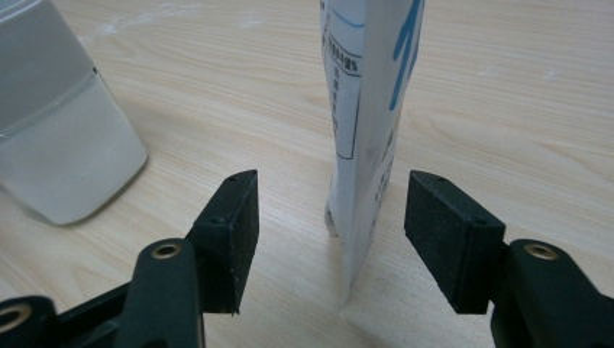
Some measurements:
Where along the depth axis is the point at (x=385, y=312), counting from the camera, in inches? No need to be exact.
5 in
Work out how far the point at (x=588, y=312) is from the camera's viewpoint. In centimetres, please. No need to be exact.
5 cm
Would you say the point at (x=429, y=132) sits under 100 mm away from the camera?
no
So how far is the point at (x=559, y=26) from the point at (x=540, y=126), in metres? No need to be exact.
0.15 m
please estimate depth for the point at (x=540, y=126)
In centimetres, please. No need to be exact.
20 cm
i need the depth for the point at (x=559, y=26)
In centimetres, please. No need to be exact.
29 cm
